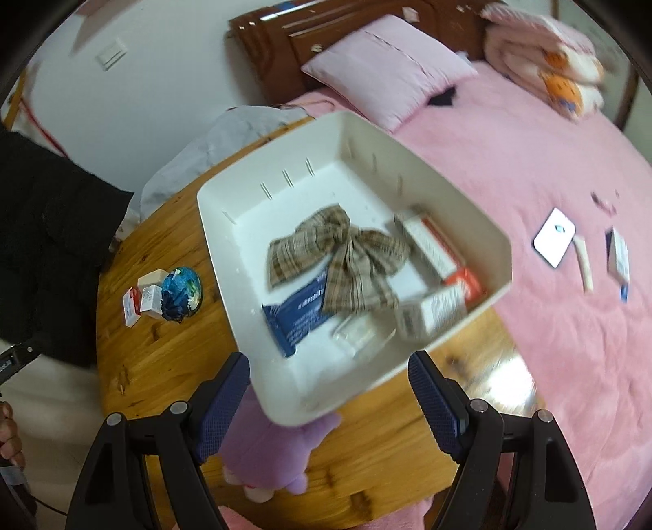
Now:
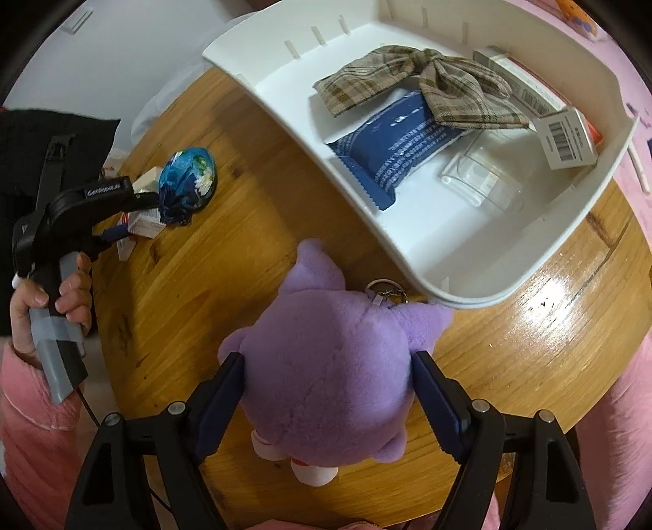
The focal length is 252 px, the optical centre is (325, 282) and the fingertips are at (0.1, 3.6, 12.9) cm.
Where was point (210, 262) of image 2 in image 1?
[193, 355]
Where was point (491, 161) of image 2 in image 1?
[371, 323]
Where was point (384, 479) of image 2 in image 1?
[298, 503]
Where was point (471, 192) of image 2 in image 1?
[350, 346]
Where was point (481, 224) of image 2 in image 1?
[349, 370]
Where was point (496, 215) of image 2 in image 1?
[361, 364]
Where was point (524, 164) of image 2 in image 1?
[391, 327]
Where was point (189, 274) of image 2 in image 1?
[179, 358]
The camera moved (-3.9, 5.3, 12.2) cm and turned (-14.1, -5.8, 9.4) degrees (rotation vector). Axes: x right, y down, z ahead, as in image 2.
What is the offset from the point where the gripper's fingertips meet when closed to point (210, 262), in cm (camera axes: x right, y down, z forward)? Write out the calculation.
In image 1: (193, 355)
Lens distortion: too large to triangulate
Depth ≈ 20.5 cm
Right of the camera ≈ -10.2 cm
Down from the camera ≈ -1.7 cm
Offset = (right, down, depth) - fingertips = (-10.2, -1.7, 20.5) - (0.1, 3.6, 12.9) = (-10.3, -5.3, 7.6) cm
Between the fingers? no
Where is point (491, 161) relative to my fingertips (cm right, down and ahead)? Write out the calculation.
In image 1: (371, 323)
Lens distortion: too large to triangulate
Depth ≈ 12.8 cm
Right of the camera ≈ 11.2 cm
Down from the camera ≈ -8.1 cm
Offset = (right, down, depth) - fingertips = (11.2, -8.1, 12.8) - (0.1, 3.6, 12.9) = (11.1, -11.7, -0.1) cm
Between the fingers? no
